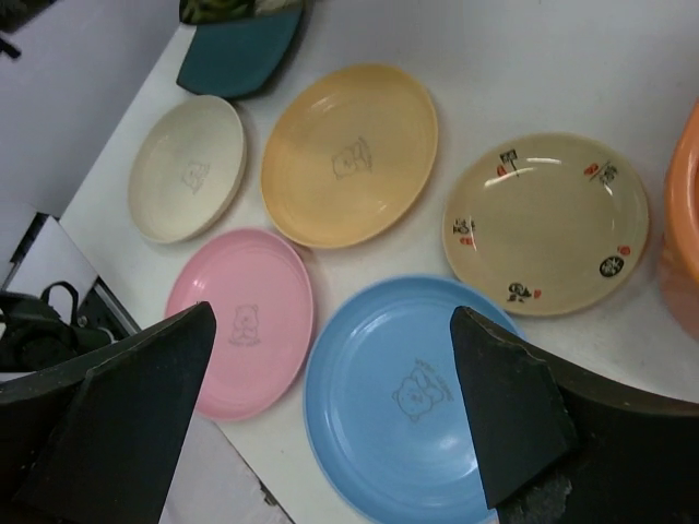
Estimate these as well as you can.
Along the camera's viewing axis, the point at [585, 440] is 6.6 cm out.
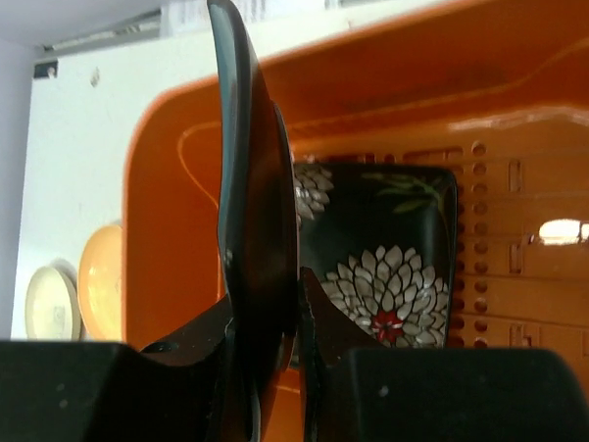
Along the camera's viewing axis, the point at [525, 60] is 23.0 cm out.
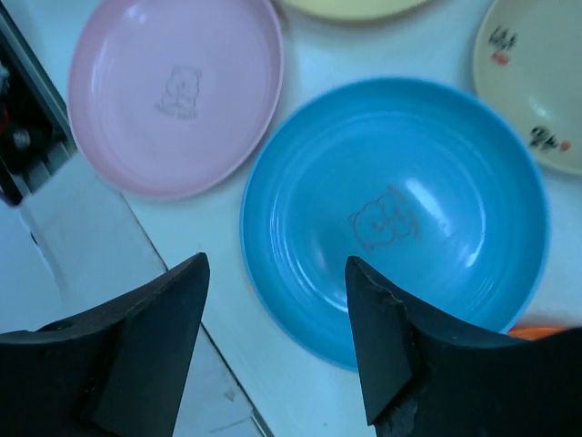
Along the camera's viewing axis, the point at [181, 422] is 29.9 cm out.
